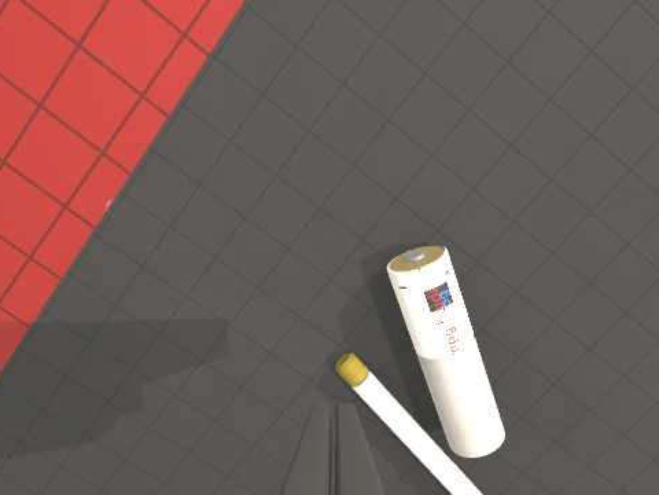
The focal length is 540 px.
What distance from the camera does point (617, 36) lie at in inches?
5.70

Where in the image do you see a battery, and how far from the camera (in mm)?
[446,349], 154 mm

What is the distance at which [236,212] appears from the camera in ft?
0.53

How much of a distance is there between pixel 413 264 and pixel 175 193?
0.07 meters

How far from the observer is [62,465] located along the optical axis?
7.54 inches

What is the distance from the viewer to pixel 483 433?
0.16 metres

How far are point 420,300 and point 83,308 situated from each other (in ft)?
0.35

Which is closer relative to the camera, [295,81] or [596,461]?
[295,81]

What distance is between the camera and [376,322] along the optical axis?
0.17 meters

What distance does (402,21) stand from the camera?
0.15 meters

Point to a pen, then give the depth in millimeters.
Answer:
[404,425], 174 millimeters

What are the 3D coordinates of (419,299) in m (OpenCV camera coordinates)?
(0.025, 0.014, 0.150)

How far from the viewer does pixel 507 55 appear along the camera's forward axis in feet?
0.48

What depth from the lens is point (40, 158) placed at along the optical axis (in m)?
0.16

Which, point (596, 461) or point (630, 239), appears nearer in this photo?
point (630, 239)

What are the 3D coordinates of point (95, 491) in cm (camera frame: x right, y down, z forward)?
(-8.3, 8.7, 19.5)

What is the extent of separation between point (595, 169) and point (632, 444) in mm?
98

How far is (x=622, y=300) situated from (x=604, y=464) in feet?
0.20
